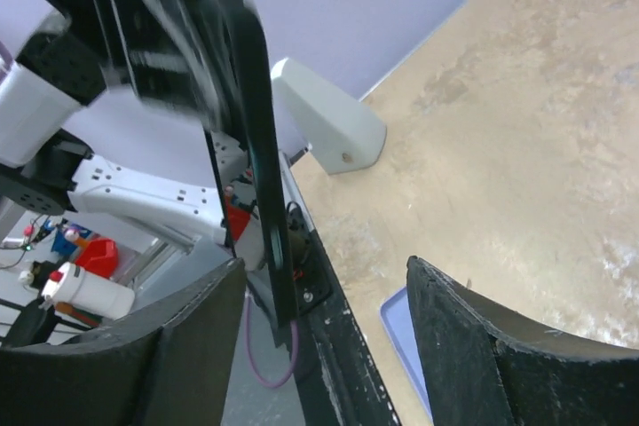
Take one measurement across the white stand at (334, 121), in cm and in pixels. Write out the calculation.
True size ≈ 20.5 cm
Endpoints: (284, 59), (369, 165)
Size in pixels = √((369 − 284)² + (165 − 59)²) = 136 px
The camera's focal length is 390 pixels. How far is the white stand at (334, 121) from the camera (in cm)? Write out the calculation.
Depth = focal length × true size ÷ size in pixels = 390 × 20.5 ÷ 136 = 58.8 cm
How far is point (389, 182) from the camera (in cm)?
57.8
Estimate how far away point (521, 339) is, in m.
0.073
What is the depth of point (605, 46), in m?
0.458
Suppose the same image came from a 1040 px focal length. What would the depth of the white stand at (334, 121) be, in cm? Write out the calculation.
Depth = focal length × true size ÷ size in pixels = 1040 × 20.5 ÷ 136 = 156.8 cm
